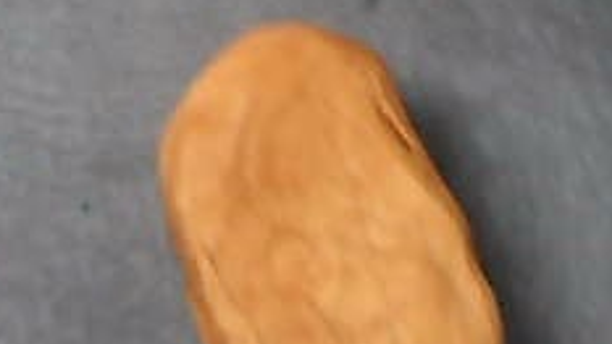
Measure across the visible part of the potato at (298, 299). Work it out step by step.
Real size: about 4.8 cm
Endpoints: (198, 326), (475, 253)
Size in pixels = sqrt((475 - 198)^2 + (326 - 253)^2) = 286 px
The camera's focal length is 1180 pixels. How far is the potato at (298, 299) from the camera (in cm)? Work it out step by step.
Depth = focal length * real size / size in pixels = 1180 * 4.8 / 286 = 19.8 cm
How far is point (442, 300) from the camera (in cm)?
19.4
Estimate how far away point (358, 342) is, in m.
0.19
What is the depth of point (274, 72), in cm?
20.7
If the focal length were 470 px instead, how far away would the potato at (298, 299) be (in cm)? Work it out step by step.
Depth = focal length * real size / size in pixels = 470 * 4.8 / 286 = 7.9 cm
